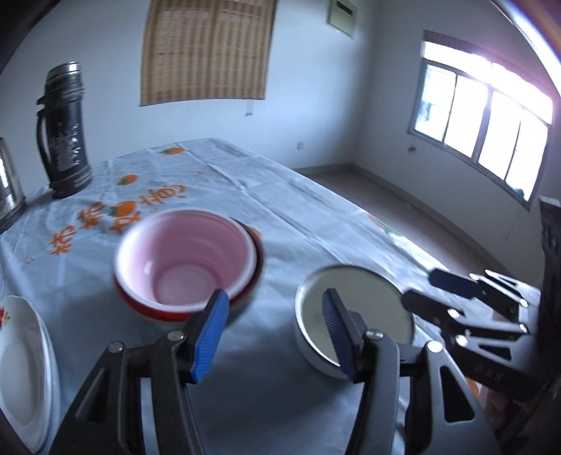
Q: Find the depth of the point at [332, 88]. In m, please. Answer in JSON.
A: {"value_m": 2.12}
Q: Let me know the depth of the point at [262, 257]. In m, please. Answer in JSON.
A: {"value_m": 0.17}
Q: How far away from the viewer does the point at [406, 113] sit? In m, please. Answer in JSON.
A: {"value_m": 2.21}
